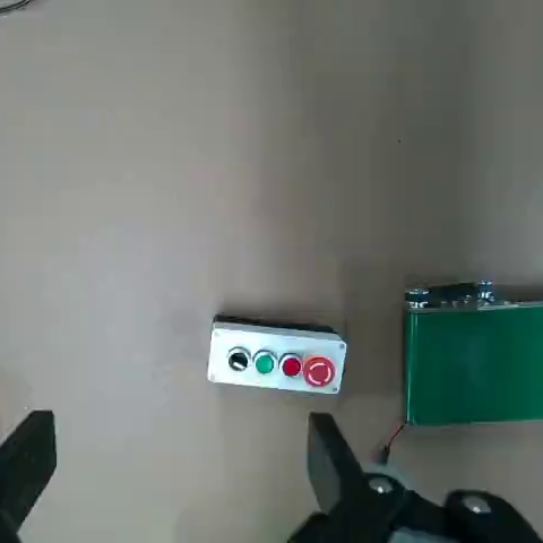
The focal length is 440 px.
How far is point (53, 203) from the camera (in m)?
0.591
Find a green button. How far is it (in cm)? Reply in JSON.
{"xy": [265, 361], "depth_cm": 54.6}
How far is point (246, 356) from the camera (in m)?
0.546
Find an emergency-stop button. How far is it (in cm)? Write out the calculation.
Location: (320, 370)
Edge pixels: (303, 371), (334, 371)
Span in the image = 334 − 303 = 31 px
True span ≈ 3.7 cm
Distance = focal length × true span ÷ span in the image = 440 × 3.7 ÷ 31 = 52.5 cm
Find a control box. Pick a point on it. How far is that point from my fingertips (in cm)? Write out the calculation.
Where the fingertips would meet: pixel (184, 420), depth ≈ 15.6 cm
Control box: pixel (300, 359), depth ≈ 54.6 cm
Forward = object depth − fingertip depth = 54.6 − 15.6 = 39.0 cm
Right of the fingertips ≈ 12.3 cm
Down from the fingertips ≈ 5.1 cm
Distance = √(forward² + right² + down²) = √(39.0² + 12.3² + 5.1²) = 41.2 cm
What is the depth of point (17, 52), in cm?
55.9
